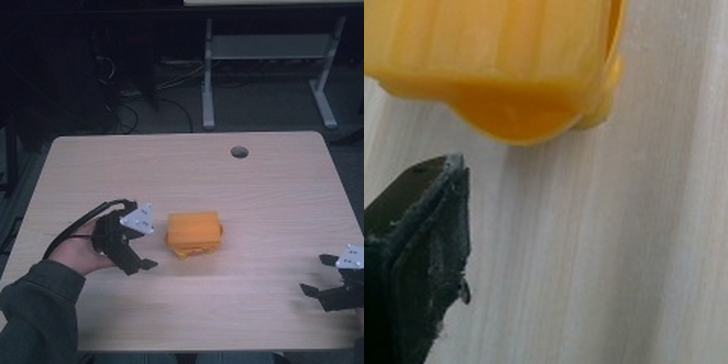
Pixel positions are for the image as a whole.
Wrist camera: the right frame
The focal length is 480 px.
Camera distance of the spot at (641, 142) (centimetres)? 20.1 centimetres
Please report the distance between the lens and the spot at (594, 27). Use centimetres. 12.5 centimetres
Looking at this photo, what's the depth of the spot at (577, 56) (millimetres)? 124 millimetres
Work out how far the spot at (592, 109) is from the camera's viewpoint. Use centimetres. 14.8 centimetres
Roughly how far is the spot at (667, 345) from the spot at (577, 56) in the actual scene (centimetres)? 12.0 centimetres
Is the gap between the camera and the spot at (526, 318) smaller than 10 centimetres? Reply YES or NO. NO
